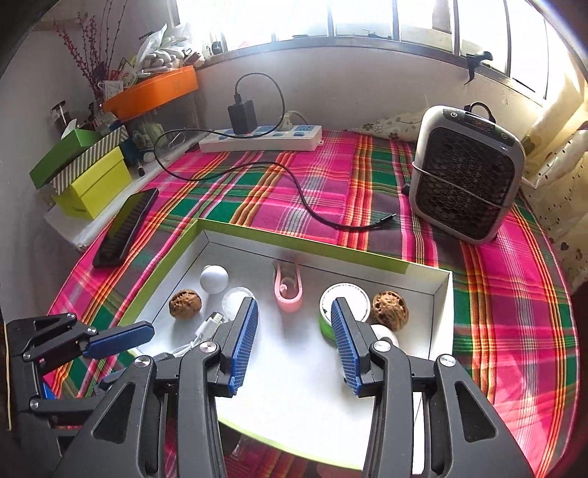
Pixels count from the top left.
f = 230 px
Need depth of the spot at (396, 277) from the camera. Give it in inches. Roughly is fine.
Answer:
7
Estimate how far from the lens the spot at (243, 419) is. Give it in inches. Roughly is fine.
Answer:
5
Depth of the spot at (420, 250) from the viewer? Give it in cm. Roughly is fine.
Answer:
20
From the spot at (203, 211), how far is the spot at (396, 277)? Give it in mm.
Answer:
242
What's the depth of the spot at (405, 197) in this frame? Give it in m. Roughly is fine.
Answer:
0.26
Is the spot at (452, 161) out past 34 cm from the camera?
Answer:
No.
